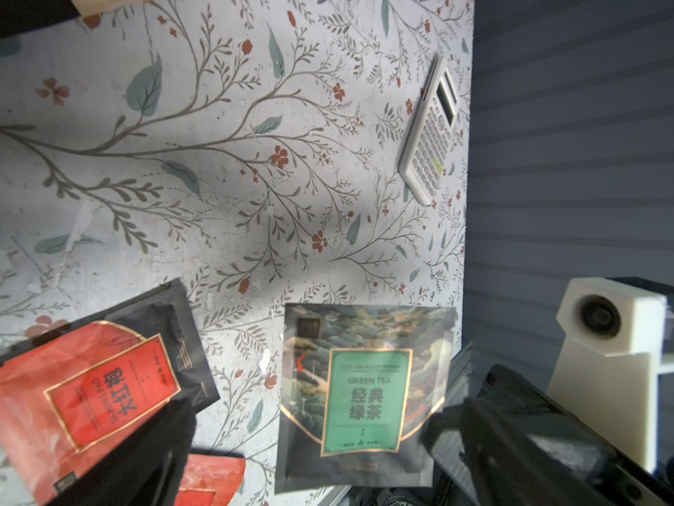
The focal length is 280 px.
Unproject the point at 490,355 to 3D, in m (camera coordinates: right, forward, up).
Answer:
(0.312, 0.597, -0.197)

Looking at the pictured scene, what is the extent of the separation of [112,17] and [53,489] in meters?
0.215

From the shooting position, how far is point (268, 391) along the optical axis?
0.733 feet

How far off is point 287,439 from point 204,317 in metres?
0.093

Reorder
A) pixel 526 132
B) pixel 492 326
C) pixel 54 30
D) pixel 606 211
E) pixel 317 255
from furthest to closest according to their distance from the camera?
pixel 492 326 → pixel 526 132 → pixel 606 211 → pixel 317 255 → pixel 54 30

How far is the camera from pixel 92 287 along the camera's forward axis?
0.135 m

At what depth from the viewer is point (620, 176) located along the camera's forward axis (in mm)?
436

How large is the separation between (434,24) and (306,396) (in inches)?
17.24

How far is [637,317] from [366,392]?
0.140 meters

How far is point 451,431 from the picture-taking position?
0.461 ft

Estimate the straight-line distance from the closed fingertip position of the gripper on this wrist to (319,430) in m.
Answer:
0.041

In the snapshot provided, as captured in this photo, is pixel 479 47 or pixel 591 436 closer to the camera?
pixel 591 436

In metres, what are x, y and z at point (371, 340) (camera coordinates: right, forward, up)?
(0.015, 0.127, -0.037)

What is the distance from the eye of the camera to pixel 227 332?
0.631ft

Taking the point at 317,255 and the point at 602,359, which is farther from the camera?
the point at 317,255

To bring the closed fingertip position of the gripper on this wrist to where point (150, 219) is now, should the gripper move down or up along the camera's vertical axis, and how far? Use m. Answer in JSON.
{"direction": "up", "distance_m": 0.068}

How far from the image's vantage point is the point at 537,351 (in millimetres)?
543

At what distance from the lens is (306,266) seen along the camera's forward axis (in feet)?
0.793

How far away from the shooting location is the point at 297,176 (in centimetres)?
22.6

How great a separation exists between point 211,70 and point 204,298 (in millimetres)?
133

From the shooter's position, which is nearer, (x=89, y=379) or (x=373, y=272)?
(x=89, y=379)

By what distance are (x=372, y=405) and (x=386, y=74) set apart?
299 millimetres

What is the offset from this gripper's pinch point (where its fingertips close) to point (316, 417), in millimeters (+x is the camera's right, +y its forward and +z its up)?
(-5, 31, -18)

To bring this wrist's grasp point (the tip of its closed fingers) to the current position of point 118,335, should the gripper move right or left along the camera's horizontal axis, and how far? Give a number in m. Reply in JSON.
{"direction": "left", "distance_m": 0.110}

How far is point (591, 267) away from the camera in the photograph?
0.474m

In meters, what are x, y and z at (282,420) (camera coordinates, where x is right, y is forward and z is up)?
(-0.024, 0.124, -0.069)

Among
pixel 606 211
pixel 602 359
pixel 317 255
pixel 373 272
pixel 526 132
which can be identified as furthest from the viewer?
pixel 526 132
